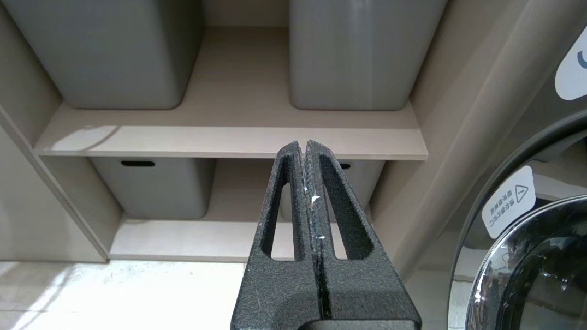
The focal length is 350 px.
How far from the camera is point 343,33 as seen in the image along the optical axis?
1.742ft

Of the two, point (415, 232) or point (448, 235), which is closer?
point (448, 235)

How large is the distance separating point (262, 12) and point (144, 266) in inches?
27.70

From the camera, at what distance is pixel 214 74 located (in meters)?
0.73

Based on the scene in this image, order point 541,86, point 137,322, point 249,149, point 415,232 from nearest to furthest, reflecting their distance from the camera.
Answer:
point 541,86, point 249,149, point 415,232, point 137,322

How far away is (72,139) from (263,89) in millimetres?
363

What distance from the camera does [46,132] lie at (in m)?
0.60

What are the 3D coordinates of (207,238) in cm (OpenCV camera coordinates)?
(-22.7, 19.3, 90.3)

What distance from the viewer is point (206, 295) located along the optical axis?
0.84m

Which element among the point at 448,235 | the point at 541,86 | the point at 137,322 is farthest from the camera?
the point at 137,322

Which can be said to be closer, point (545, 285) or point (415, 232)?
point (545, 285)

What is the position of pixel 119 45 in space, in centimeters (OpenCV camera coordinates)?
(-27.5, -19.0, 53.7)

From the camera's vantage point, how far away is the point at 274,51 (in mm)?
800

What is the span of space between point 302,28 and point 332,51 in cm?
6.2

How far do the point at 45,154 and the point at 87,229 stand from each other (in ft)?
0.78

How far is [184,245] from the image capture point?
887 mm

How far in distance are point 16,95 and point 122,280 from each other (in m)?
0.51

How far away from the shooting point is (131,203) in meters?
0.86

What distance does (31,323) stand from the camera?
768mm

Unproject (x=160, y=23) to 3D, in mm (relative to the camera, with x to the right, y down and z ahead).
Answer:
(-208, -220, 533)

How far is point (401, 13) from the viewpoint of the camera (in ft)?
1.66

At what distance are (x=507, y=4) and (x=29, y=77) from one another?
0.70 metres
